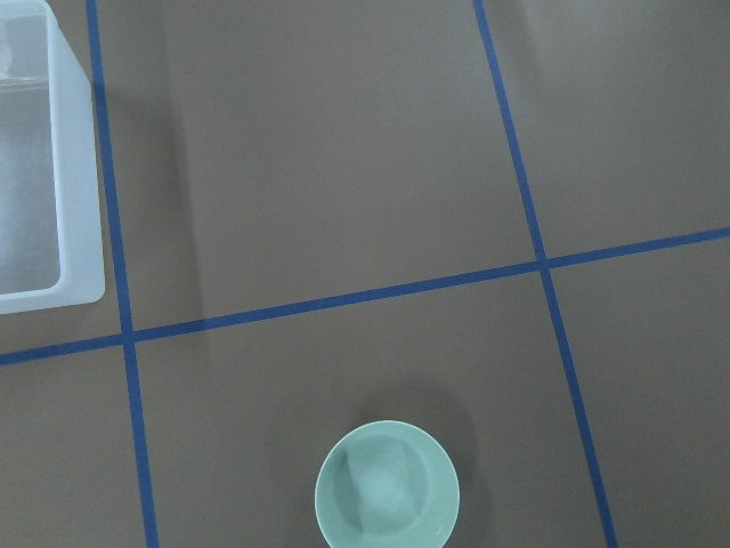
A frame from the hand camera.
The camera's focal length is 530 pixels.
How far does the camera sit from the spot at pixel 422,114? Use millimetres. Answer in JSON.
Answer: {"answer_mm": 542}
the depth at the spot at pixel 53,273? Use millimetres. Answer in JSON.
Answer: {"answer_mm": 480}
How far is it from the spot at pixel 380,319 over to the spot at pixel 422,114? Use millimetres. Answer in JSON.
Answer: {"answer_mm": 214}
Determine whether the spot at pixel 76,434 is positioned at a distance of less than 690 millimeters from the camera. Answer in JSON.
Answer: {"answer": true}
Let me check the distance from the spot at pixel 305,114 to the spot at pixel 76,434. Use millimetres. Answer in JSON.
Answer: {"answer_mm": 360}
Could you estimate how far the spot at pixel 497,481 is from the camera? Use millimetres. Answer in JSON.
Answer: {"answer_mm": 487}
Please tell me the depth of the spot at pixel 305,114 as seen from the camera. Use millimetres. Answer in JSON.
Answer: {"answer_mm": 530}
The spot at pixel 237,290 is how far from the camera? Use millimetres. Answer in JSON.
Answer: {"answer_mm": 493}
